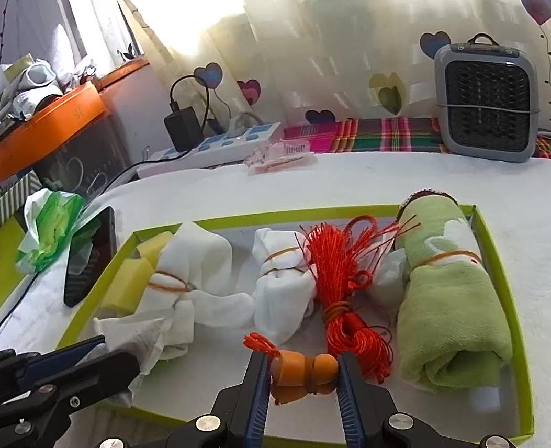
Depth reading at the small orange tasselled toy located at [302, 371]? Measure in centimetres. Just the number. 10.2
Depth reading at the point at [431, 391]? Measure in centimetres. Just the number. 12.0
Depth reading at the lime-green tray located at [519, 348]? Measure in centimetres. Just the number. 10.0
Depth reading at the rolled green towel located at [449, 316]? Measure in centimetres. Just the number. 11.2
